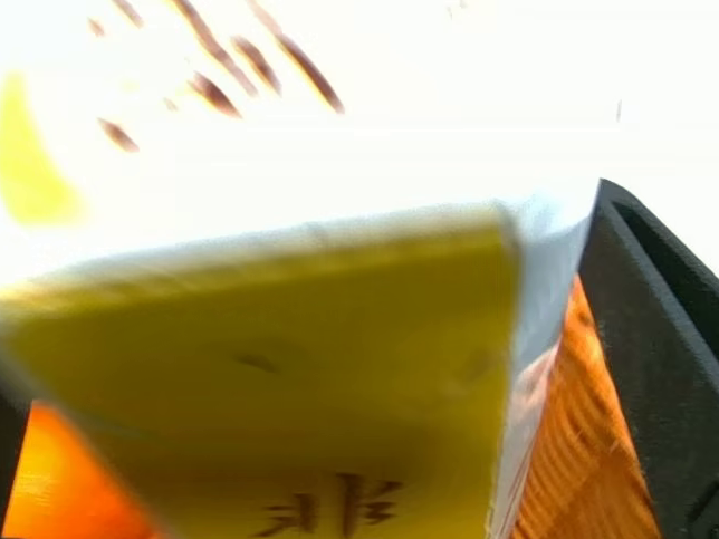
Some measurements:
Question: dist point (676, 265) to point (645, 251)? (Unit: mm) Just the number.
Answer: 6

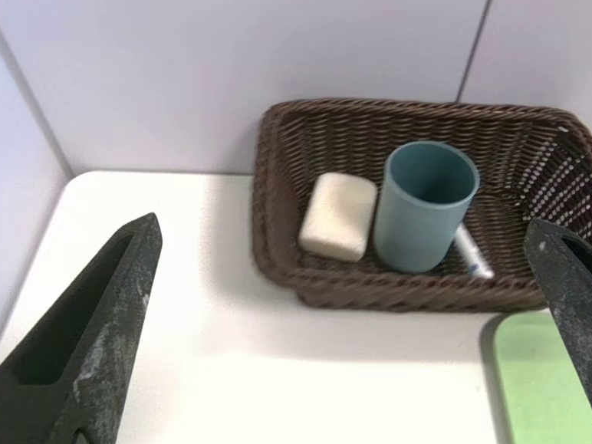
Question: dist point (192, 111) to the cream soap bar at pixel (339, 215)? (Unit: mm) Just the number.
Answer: 179

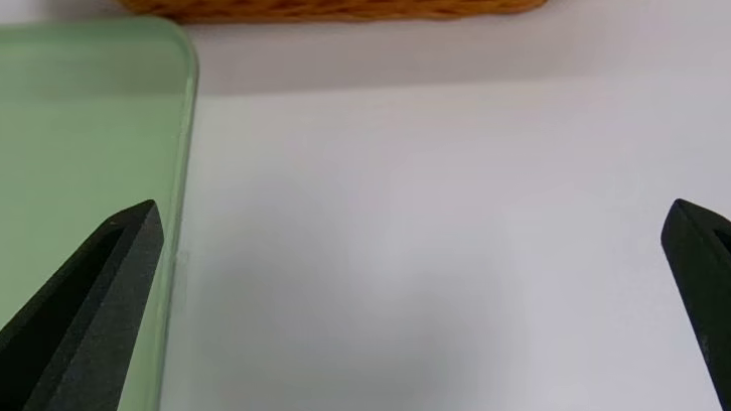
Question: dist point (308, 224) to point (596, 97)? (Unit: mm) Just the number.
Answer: 150

